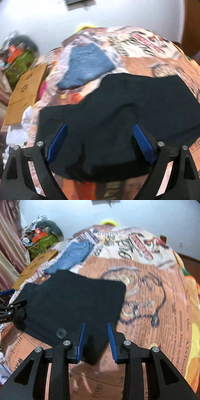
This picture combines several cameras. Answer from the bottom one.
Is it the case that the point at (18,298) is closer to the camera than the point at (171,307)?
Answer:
No.
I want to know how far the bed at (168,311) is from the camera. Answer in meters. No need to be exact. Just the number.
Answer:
0.21
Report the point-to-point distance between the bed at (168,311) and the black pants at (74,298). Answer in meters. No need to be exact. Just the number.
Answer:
0.25
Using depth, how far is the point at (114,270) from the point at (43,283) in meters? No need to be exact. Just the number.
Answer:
0.26
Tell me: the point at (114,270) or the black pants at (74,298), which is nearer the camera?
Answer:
black pants at (74,298)
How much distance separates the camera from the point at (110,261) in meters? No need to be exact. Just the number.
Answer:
0.37
